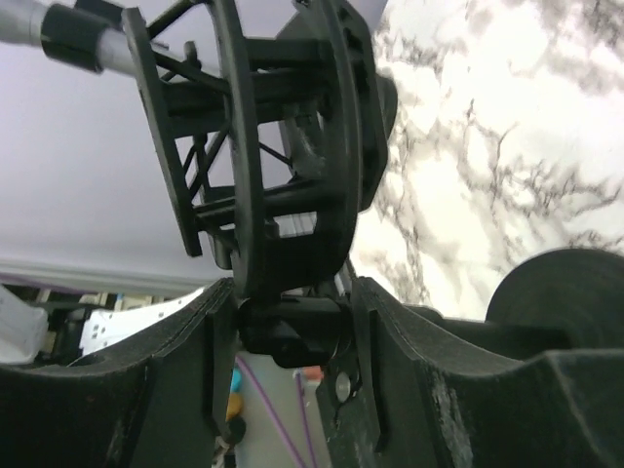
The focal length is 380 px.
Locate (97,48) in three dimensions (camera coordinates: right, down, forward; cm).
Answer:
(-17.9, -15.6, 31.3)

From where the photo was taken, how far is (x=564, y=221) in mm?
231

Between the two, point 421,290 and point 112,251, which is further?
point 112,251

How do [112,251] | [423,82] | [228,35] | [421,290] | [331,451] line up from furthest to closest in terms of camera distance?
[112,251] → [331,451] → [423,82] → [421,290] → [228,35]

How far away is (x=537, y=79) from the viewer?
0.263m

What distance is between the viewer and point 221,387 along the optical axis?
11.3 cm

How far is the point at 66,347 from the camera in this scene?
0.481 m

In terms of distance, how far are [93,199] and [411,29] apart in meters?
0.537

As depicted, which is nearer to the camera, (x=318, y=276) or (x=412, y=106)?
(x=318, y=276)

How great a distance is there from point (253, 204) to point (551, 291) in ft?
0.594

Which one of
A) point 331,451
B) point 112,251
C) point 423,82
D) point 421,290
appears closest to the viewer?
point 421,290

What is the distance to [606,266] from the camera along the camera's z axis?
0.191m

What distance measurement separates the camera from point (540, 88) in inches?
10.22

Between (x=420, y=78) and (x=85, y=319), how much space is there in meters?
0.497

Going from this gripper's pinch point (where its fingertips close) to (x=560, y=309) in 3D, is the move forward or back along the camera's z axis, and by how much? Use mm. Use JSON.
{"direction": "forward", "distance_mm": 46}

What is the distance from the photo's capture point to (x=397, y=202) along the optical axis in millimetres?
395

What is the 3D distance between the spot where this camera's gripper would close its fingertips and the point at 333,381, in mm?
331

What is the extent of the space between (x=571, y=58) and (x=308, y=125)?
223 millimetres

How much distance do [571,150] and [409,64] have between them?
0.748 feet

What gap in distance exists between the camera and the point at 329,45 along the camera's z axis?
0.103m

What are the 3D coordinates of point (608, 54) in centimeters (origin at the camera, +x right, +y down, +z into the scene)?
(17.3, -10.7, 22.2)

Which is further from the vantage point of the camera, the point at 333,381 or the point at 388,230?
the point at 333,381

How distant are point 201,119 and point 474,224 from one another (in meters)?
0.249

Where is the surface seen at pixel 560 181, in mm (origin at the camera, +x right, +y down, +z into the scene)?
(154, -34, 237)

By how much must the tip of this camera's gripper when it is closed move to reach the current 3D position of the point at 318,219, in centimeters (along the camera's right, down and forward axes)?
(0.7, -2.5, -3.3)

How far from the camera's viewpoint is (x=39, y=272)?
2.190 feet

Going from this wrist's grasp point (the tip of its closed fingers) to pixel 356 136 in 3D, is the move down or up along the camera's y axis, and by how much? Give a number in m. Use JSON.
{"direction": "up", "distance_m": 0.046}
